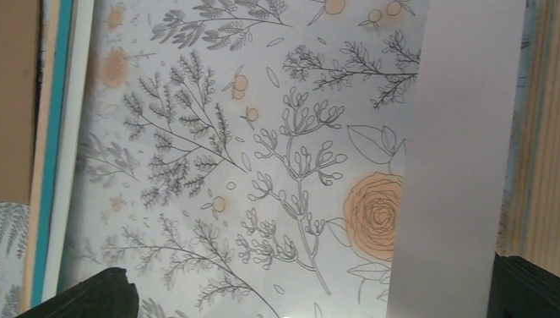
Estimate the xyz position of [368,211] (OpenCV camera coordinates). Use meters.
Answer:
(0.040, 0.024, 0.163)

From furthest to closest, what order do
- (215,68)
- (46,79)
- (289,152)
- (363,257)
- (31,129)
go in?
(31,129)
(46,79)
(215,68)
(289,152)
(363,257)

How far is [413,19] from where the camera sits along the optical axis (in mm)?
155

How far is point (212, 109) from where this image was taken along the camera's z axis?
217 mm

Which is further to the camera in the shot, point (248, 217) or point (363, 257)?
point (248, 217)

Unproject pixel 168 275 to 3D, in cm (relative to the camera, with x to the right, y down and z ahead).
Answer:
(-7.0, 7.3, 23.2)

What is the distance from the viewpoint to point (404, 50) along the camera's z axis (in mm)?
156

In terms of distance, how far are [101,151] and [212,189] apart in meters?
0.112

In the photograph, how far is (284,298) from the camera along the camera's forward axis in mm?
185

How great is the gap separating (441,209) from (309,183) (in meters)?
0.095

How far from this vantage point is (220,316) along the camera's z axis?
0.207 metres

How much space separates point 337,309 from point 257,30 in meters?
0.150

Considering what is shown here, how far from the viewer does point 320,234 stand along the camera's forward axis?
0.176m

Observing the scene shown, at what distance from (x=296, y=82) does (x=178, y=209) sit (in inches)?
4.29

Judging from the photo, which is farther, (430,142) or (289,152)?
(289,152)

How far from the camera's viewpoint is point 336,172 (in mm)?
172

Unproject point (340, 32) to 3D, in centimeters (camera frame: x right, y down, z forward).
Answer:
(3.0, -6.1, 17.3)

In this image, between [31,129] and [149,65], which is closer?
[149,65]

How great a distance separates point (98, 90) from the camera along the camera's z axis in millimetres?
280

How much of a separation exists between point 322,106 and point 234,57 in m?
0.065

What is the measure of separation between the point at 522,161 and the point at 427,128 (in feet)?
0.189

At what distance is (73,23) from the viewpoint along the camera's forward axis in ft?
0.938

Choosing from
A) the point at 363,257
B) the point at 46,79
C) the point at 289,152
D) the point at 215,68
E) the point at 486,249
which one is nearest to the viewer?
the point at 486,249
